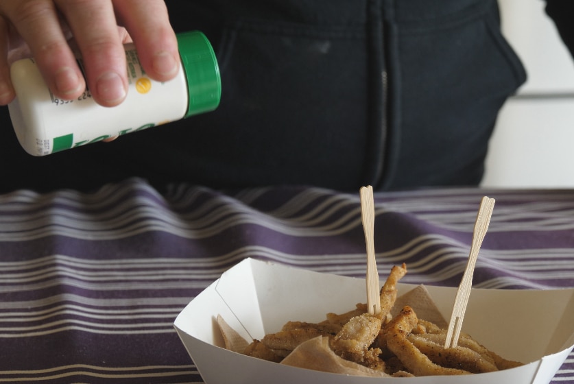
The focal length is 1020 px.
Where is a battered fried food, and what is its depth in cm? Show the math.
Location: (378, 342)
Edge pixels: (223, 336), (520, 363)
Size in the image = sqrt((520 - 223)**2 + (363 - 336)**2) = 298 px
Actual size ~ 14.2 cm
Distance from the camera = focal length * actual size / size in the image = 1020 * 14.2 / 298 = 48.6 cm
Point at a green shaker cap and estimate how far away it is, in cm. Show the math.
Location: (199, 72)
Edge pixels: (193, 31), (206, 111)
Size in the image = sqrt((206 - 193)**2 + (111 - 31)**2) = 81 px
Actual size ~ 4.5 cm
Distance from the camera = focal length * actual size / size in the image = 1020 * 4.5 / 81 = 56.7 cm
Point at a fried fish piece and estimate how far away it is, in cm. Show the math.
Location: (407, 348)
Edge pixels: (389, 323), (436, 374)
Size in the image = sqrt((436 - 389)**2 + (374 - 323)**2) = 69 px
Actual size ~ 3.3 cm
Distance from the camera = focal length * actual size / size in the image = 1020 * 3.3 / 69 = 48.8 cm
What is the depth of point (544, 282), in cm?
64.5
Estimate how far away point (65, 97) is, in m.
0.51
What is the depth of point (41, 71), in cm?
51.9
